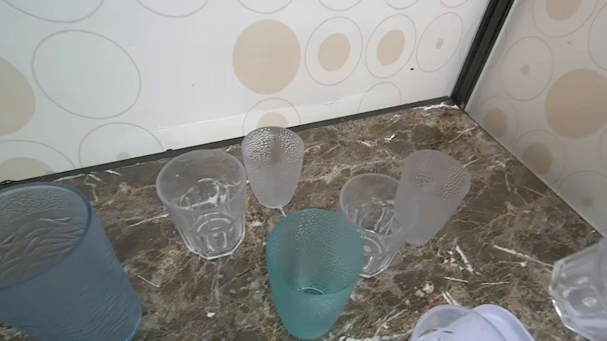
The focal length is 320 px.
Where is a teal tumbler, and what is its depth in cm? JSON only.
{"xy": [308, 235], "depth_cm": 29.2}
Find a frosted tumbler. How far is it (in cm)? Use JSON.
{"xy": [22, 255], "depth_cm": 24.0}
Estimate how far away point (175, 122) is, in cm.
48.1
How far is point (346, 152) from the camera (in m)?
0.521
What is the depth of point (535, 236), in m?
0.462
